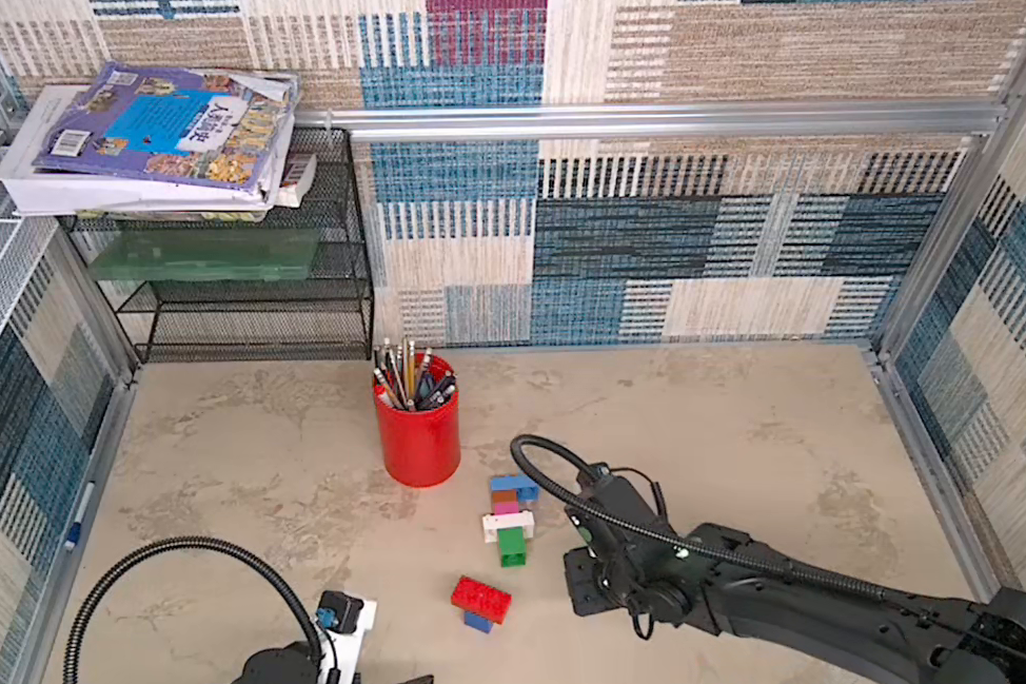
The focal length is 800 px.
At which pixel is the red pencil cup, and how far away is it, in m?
(421, 449), 1.031 m
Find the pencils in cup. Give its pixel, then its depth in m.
(407, 377), 1.025 m
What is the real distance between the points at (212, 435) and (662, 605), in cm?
74.5
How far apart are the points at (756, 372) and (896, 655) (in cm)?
77.6
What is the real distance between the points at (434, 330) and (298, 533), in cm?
39.2
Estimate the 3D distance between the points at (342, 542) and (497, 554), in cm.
20.0
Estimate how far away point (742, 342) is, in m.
1.28
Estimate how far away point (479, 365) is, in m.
1.22
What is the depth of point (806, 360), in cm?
123.0
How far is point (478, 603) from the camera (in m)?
0.91
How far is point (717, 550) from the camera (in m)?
0.64
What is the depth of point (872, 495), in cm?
106.1
